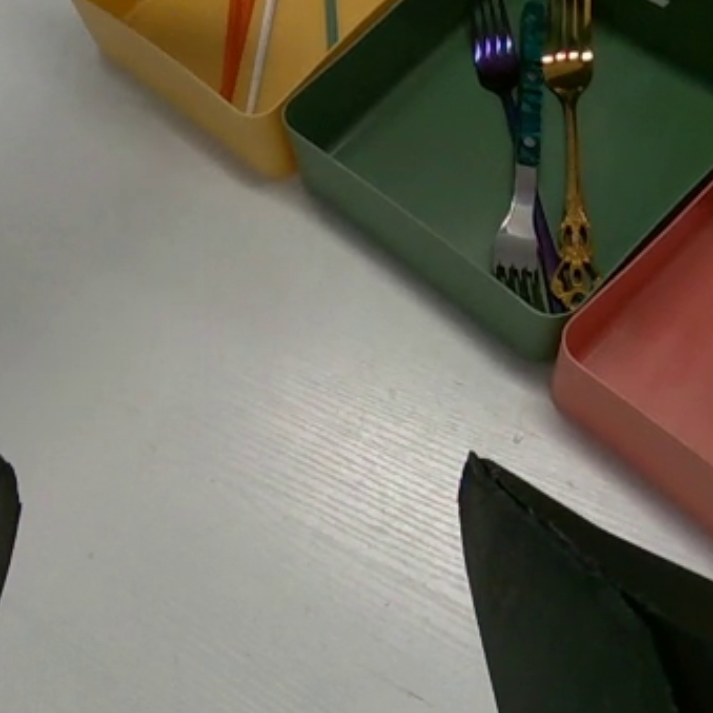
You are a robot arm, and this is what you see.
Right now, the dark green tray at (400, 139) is 36.5 centimetres from the gripper tips.
